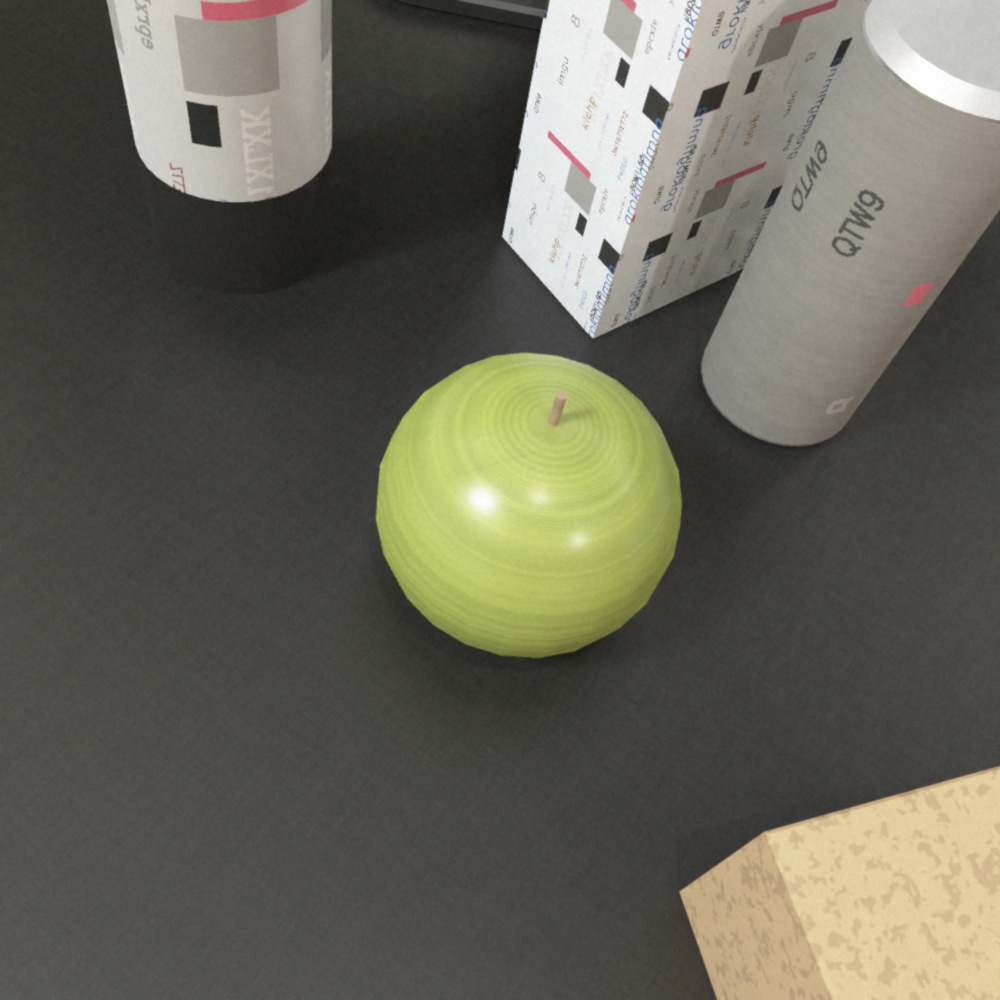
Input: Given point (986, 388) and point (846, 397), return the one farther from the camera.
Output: Point (986, 388)
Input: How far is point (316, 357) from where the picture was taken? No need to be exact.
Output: 13 inches
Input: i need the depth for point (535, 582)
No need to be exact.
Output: 9 inches
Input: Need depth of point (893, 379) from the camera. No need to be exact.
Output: 14 inches
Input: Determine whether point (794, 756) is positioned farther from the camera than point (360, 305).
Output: No
